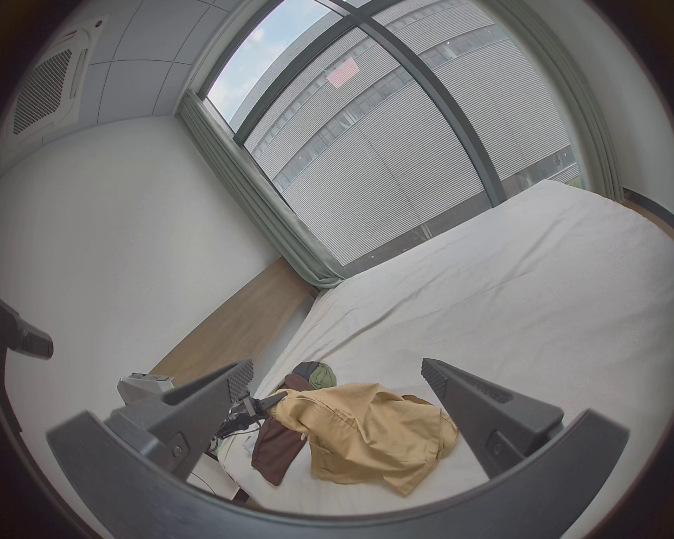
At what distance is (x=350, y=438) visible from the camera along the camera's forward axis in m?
0.334

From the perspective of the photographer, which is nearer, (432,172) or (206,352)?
(206,352)

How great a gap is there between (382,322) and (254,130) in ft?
5.828

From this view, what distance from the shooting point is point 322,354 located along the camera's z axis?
0.816m

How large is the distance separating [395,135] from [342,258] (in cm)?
103.0

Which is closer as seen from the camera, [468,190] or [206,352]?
[206,352]

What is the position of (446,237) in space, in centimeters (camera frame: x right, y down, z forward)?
(67.1, -20.1, 100.6)

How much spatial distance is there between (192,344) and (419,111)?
195.6cm

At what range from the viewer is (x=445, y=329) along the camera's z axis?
514 mm

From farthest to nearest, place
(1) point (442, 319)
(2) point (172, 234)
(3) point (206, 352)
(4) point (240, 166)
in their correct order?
(4) point (240, 166) > (2) point (172, 234) > (3) point (206, 352) > (1) point (442, 319)

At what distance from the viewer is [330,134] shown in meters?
1.125

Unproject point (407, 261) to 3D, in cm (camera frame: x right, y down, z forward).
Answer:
(43.8, -4.9, 109.0)

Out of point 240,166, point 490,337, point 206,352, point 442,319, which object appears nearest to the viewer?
point 490,337

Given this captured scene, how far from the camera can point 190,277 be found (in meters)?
0.959

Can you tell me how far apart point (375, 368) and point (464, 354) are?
295 mm

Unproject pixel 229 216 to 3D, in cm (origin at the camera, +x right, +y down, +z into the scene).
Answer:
(-90.7, -44.7, 136.4)

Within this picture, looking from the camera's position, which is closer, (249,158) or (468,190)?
(468,190)

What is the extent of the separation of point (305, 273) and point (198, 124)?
176.6cm

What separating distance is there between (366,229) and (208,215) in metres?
1.259

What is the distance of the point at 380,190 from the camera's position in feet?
3.998

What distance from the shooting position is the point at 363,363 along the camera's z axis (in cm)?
62.8

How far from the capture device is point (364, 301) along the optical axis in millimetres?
1024

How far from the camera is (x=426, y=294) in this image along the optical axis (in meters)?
0.718
